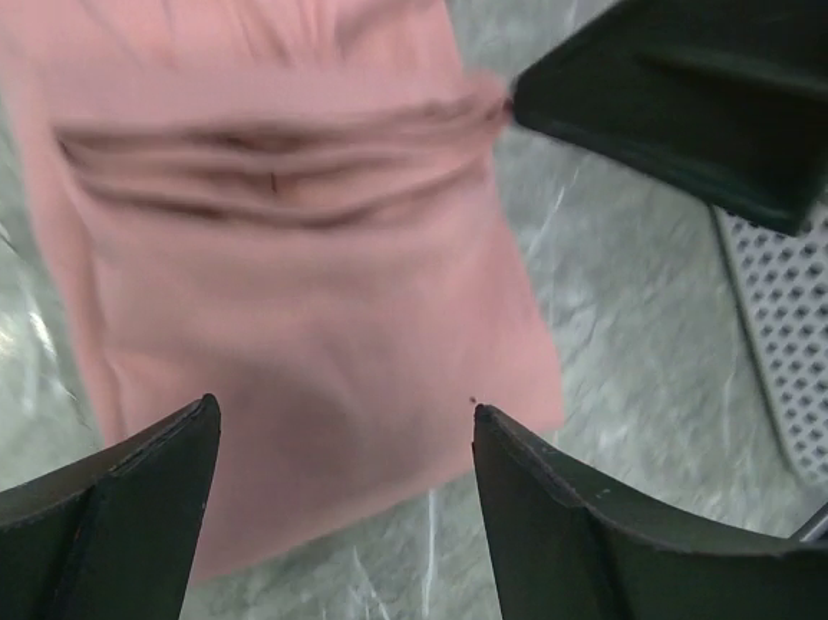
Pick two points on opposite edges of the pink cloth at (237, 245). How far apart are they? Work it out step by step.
True size ≈ 18.2 cm
Opposite edges: (61, 297), (491, 171)
Size in pixels = √((491 − 61)² + (297 − 171)²) = 448 px
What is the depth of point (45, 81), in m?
0.190
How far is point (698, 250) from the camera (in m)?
0.344
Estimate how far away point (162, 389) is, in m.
0.195
